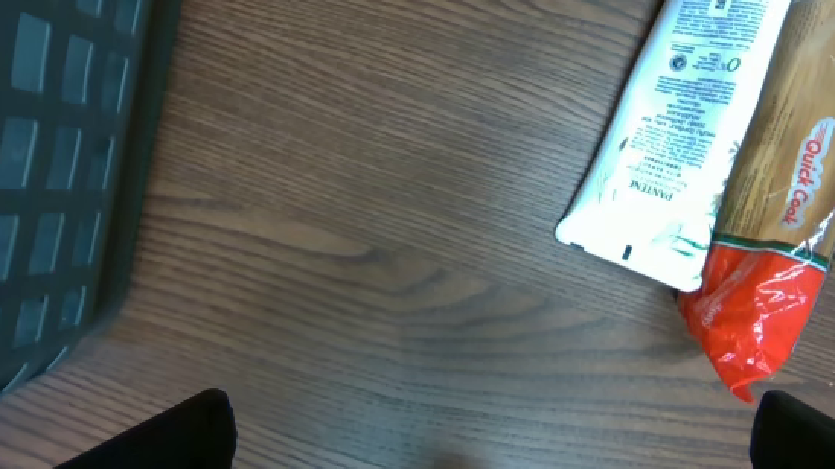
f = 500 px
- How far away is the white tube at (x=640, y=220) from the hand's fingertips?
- roughly 0.18 meters
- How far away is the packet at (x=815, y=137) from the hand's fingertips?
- roughly 0.20 meters
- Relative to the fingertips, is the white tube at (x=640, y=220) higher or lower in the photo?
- higher
